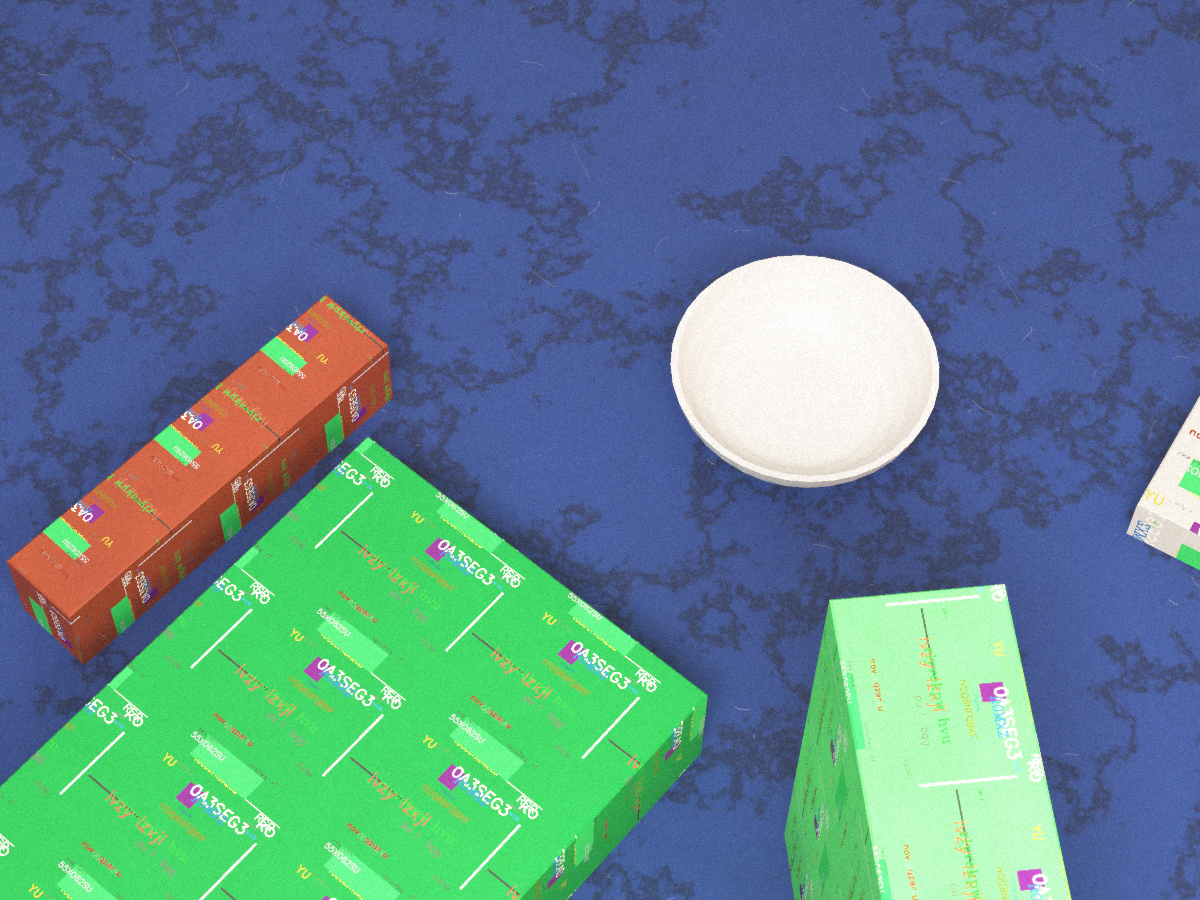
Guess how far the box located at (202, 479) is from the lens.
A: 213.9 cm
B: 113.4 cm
B
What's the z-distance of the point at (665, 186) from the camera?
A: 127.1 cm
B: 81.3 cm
A
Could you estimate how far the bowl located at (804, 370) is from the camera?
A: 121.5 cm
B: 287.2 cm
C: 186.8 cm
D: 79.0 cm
A
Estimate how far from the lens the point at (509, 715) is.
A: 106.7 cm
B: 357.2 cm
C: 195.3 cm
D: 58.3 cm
A
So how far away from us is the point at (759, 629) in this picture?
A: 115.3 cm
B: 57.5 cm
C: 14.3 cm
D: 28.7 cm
A
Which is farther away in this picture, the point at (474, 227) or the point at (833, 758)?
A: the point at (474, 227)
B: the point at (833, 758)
A
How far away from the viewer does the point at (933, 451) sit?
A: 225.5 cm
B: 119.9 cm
B
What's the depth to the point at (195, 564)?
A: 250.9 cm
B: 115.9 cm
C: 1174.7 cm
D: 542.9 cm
B
